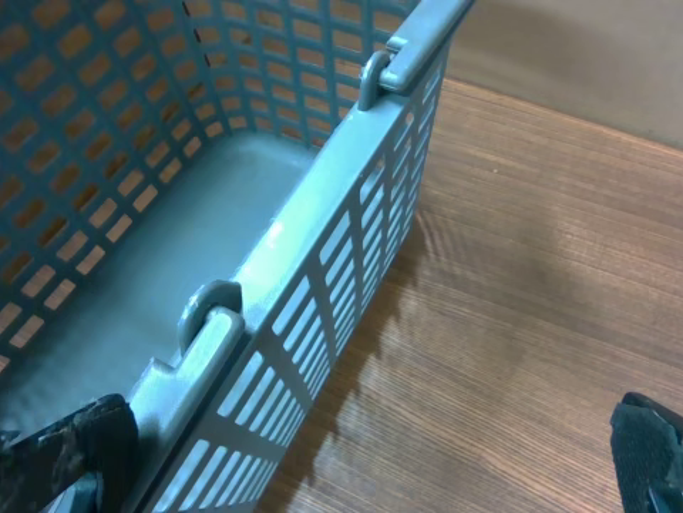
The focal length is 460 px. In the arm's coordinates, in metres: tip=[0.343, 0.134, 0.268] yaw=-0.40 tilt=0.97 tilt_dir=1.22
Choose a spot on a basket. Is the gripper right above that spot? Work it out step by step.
Basket: pixel (98, 101)
Spot straight below the gripper: (398, 489)
Error right in the picture: about -0.228 m
Error up in the picture: about 0.261 m
Picture right, in the arm's axes = (cos(yaw), sin(yaw)) = (cos(-0.40), sin(-0.40)) = (0.921, -0.389)
Picture up, in the arm's axes = (-sin(yaw), cos(yaw)) = (0.389, 0.921)
Move = error right * picture right + error up * picture up = -0.228 * (0.921, -0.389) + 0.261 * (0.389, 0.921) = (-0.108, 0.329) m
New position = tip + move = (0.343, 0.134) + (-0.108, 0.329) = (0.235, 0.463) m
Length of the move = sqrt((-0.108)^2 + 0.329^2) = 0.346 m
Lined up (within 0.02 m)? 0.346 >= 0.02, so no
